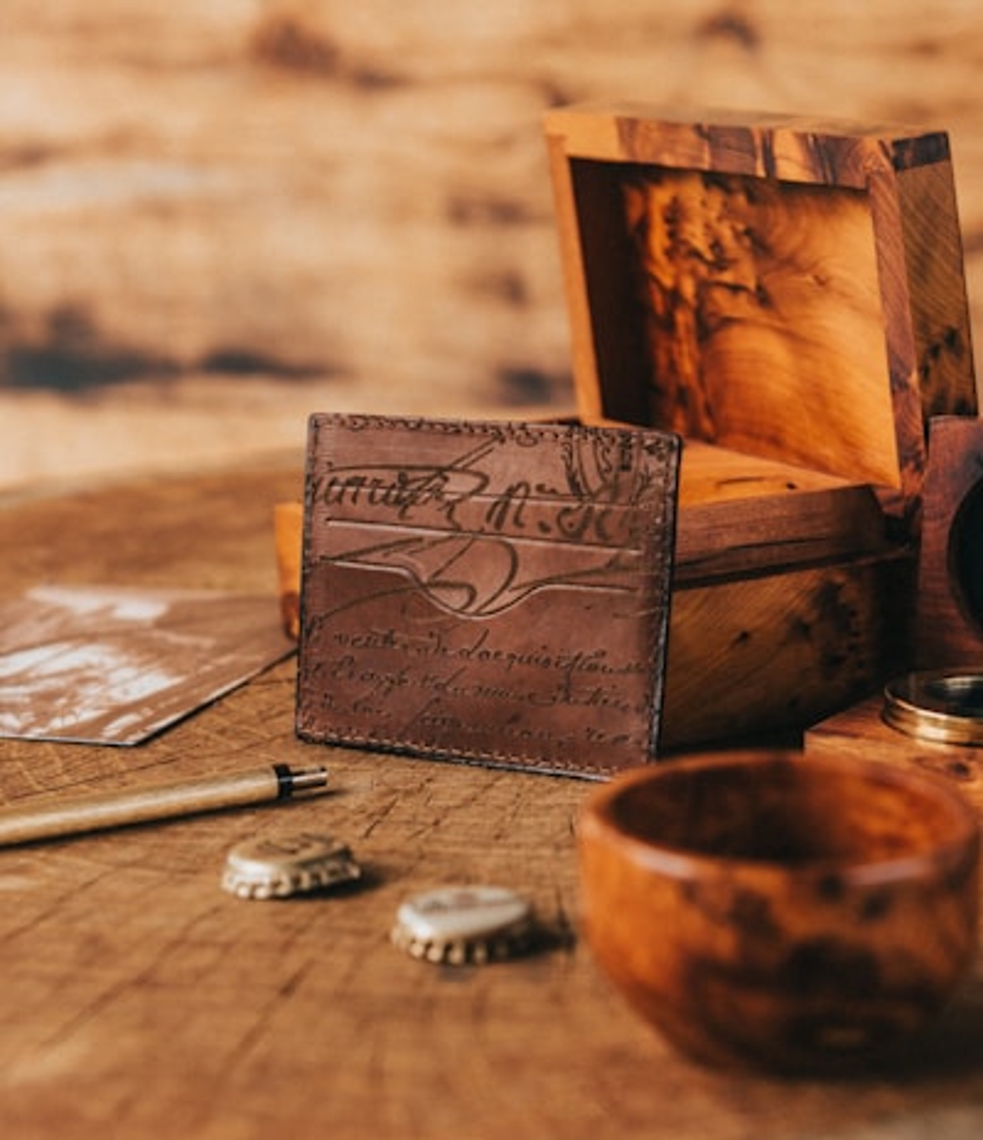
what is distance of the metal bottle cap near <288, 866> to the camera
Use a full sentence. The distance between the lens and the metal bottle cap near <288, 866> is 78.4 cm.
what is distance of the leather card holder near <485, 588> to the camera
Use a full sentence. The distance between the lens and the leather card holder near <485, 588> is 87.3 cm.
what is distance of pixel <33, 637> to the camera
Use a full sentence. The distance between the lens and pixel <33, 637> is 102.8 cm.
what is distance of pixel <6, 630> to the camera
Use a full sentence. The distance between the lens and pixel <6, 630> is 103.8 cm.
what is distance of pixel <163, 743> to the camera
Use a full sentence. The distance between the lens and pixel <163, 743> is 90.9 cm.
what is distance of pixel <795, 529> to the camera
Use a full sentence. The distance between the lens and pixel <795, 529> is 92.6 cm.
